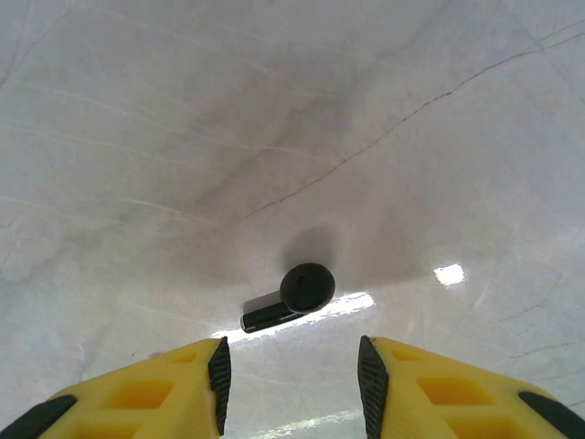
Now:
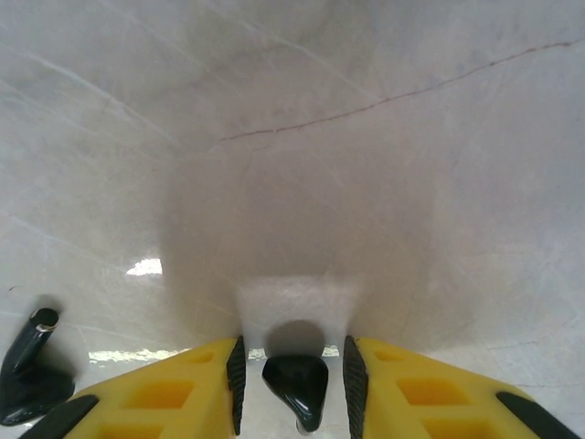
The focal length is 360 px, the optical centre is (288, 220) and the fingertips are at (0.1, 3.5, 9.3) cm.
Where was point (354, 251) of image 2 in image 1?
[360, 268]
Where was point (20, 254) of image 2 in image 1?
[135, 327]
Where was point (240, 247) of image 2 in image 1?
[278, 285]
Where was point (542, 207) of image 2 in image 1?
[487, 198]
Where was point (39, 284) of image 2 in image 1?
[150, 346]
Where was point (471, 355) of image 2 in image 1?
[487, 329]
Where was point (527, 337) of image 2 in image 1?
[530, 303]
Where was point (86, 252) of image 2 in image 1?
[177, 316]
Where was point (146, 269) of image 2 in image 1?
[219, 319]
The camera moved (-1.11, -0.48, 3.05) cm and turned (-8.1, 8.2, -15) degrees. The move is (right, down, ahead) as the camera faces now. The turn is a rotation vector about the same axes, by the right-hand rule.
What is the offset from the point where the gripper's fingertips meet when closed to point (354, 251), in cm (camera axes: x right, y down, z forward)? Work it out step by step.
Same point in image 1: (360, 268)
Lens distortion: small
With the camera's turn undone = (360, 268) rotated by (8.1, -8.2, 15) degrees = (300, 227)
Parallax in x = 300 - 354 = -54 px
Pixels from centre = 300 - 288 = 12 px
Depth = (focal length · move right - pixels from centre · move ahead) / parallax = (360 · (-1.11) - 12 · 3.05) / (-54) = (-399.6 - 36.6) / (-54) = -436.2 / (-54) = 8.1 cm
Right of the camera = (x - centre x) · depth / focal length = (354 - 288) · 8.1 / 360 = 1.5 cm
Down from the camera = (y - centre y) · depth / focal length = (251 - 220) · 8.1 / 360 = 0.7 cm
From the fingertips = (right, down, depth) - fingertips = (1.5, 0.7, 8.1) - (0.1, 3.5, 9.3) = (1.4, -2.8, -1.2) cm
Would closing now pinch that exact spot? no
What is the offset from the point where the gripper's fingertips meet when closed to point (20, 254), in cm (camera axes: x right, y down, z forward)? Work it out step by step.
Same point in image 1: (135, 327)
Lens distortion: small
With the camera's turn undone = (135, 327) rotated by (8.1, -8.2, 15) degrees = (57, 228)
Parallax in x = 57 - 20 = 37 px
Pixels from centre = 57 - 288 = -231 px
Depth = (focal length · move right - pixels from centre · move ahead) / parallax = (360 · (-1.11) - (-231) · 3.05) / 37 = (-399.6 - (-704.55)) / 37 = 304.95 / 37 = 8.2 cm
Right of the camera = (x - centre x) · depth / focal length = (20 - 288) · 8.2 / 360 = -6.1 cm
Down from the camera = (y - centre y) · depth / focal length = (254 - 220) · 8.2 / 360 = 0.8 cm
From the fingertips = (right, down, depth) - fingertips = (-6.1, 0.8, 8.2) - (0.1, 3.5, 9.3) = (-6.2, -2.7, -1.1) cm
Would closing now pinch that exact spot? no
